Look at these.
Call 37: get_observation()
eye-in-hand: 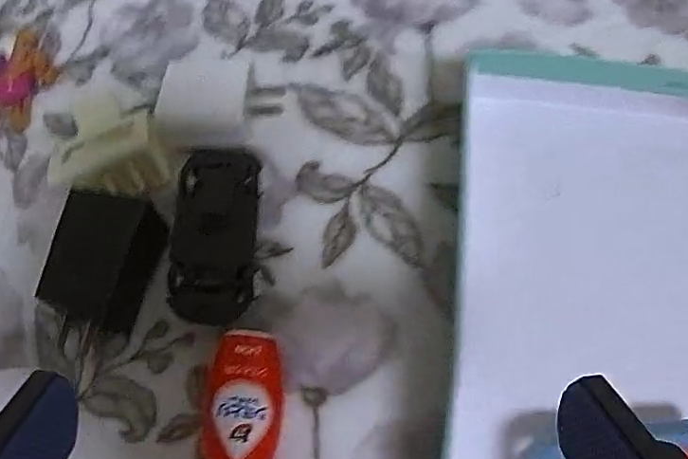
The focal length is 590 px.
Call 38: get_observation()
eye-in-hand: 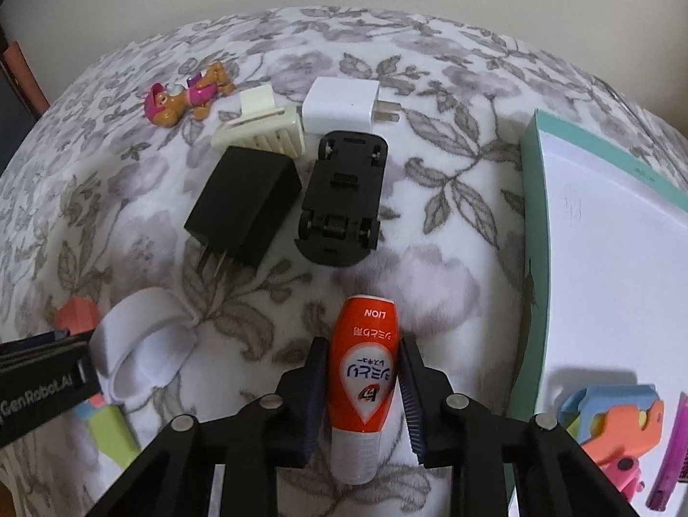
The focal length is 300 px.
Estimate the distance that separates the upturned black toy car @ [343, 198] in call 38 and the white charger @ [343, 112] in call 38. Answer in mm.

62mm or so.

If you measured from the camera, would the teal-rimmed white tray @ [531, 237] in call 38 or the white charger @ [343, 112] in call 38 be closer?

It looks like the teal-rimmed white tray is nearer.

